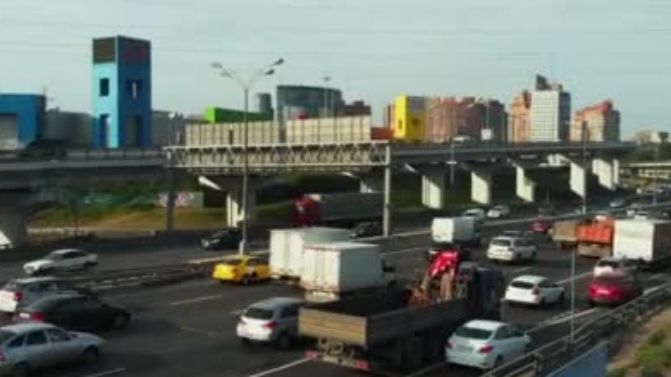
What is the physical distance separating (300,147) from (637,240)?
1291 inches

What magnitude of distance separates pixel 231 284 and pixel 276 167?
121ft

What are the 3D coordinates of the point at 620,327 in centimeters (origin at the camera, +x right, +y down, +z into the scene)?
(1017, 498, 3091)

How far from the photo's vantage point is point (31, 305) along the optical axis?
2764cm

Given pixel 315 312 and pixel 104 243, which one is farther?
pixel 104 243

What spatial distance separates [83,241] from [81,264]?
15.3m

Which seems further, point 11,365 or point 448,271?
point 448,271

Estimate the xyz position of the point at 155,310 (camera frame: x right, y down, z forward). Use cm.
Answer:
(-686, 466, 3324)

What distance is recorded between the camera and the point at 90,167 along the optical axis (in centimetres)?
6818

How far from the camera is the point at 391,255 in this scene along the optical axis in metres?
54.3

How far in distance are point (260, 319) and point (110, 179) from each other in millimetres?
47866

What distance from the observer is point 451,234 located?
59545 millimetres

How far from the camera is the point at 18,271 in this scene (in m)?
47.1

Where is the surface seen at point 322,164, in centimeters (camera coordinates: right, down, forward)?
(-109, -203, 7341)

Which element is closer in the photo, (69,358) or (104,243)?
(69,358)

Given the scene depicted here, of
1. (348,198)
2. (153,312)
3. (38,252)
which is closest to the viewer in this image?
(153,312)

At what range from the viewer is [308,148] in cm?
7450

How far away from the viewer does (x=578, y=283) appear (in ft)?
145

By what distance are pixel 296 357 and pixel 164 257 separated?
30.9 m

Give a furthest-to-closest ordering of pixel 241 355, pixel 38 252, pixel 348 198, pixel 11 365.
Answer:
pixel 348 198, pixel 38 252, pixel 241 355, pixel 11 365

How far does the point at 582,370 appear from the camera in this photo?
21647 mm

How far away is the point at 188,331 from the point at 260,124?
50751 mm

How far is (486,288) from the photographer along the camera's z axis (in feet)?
92.9
